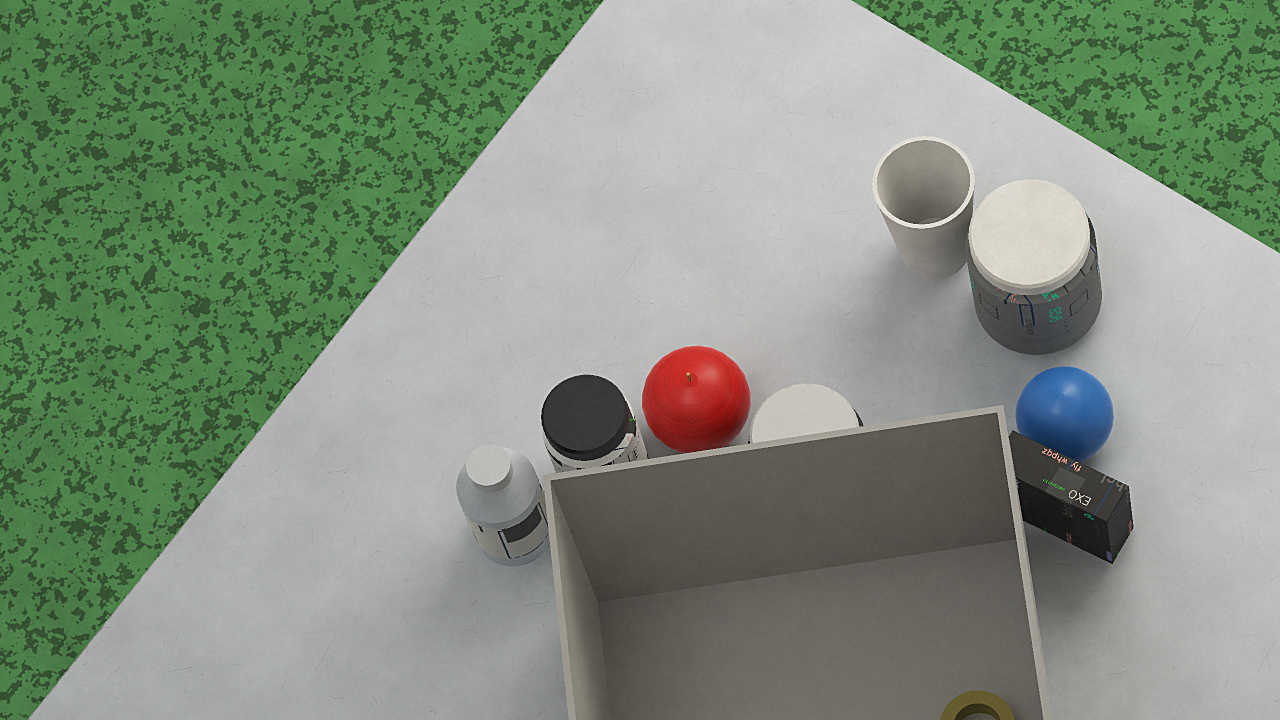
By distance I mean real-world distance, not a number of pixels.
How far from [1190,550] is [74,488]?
116.8 centimetres

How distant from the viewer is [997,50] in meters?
4.186

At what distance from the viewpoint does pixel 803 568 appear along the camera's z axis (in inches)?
132.07

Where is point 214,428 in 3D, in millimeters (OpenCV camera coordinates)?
(-358, 58, 4140)

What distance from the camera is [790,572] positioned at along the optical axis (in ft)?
11.019

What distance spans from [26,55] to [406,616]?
1092 millimetres

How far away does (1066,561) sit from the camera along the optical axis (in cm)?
334.0

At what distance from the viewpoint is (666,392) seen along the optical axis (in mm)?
3359

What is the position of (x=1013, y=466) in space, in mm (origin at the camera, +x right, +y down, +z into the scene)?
(245, 70, 3228)

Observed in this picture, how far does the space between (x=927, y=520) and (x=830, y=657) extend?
0.385ft

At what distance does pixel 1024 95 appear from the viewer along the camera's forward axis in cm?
416.5

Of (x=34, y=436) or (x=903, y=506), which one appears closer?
(x=903, y=506)

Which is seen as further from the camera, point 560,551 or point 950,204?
point 950,204

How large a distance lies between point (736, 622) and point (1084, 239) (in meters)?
0.351

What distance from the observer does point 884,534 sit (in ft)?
10.877

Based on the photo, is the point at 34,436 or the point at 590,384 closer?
the point at 590,384

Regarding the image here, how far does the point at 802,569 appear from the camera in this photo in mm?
3356
